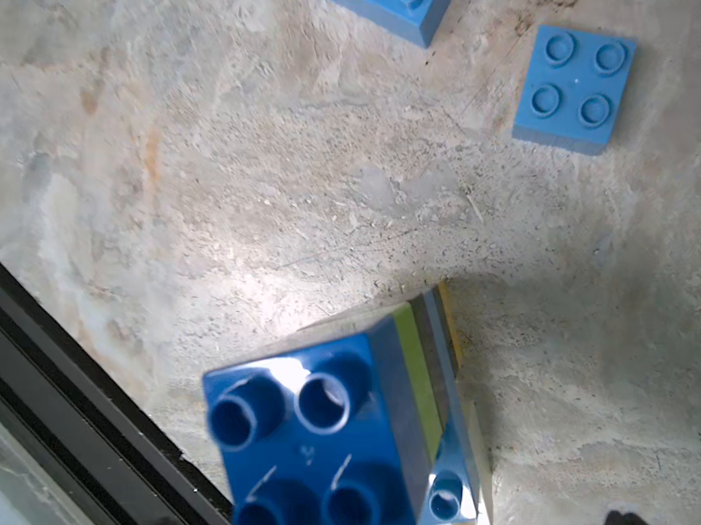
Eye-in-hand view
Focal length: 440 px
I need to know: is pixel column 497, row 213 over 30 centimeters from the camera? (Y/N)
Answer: N
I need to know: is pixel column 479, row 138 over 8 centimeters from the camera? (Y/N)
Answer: Y
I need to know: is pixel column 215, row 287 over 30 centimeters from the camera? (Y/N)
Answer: N
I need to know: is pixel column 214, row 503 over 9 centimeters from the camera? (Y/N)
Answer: Y
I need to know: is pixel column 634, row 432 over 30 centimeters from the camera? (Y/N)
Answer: N
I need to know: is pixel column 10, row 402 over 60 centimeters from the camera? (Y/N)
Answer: N
